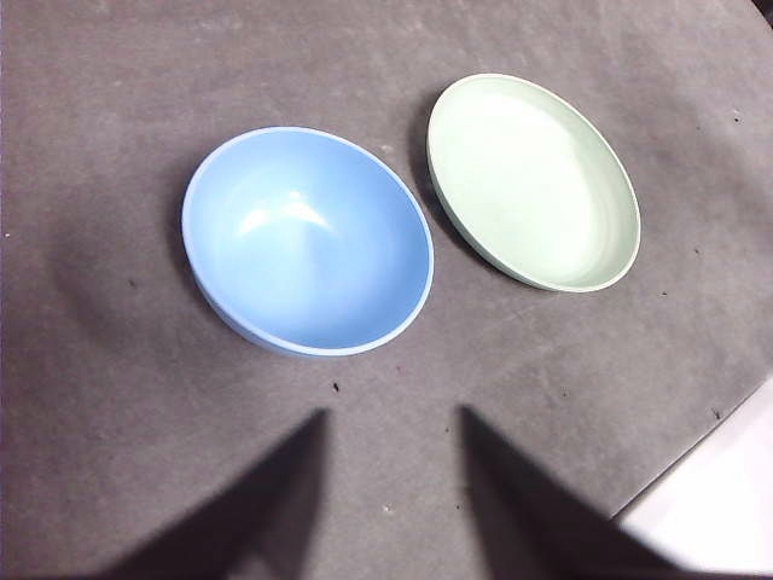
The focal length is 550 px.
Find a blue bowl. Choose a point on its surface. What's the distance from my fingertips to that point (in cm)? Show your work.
Where the fingertips would meet: pixel (399, 422), depth ≈ 12.3 cm
Blue bowl: pixel (307, 241), depth ≈ 34.2 cm
Ahead = object depth - fingertip depth = 34.2 - 12.3 = 21.9 cm
Right of the fingertips ≈ -5.6 cm
Down from the fingertips ≈ -6.1 cm
Distance = √(ahead² + right² + down²) = √(21.9² + (-5.6)² + (-6.1)²) = 23.4 cm
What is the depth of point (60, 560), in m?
0.23
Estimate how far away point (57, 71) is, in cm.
32.6
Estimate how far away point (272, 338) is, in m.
0.26
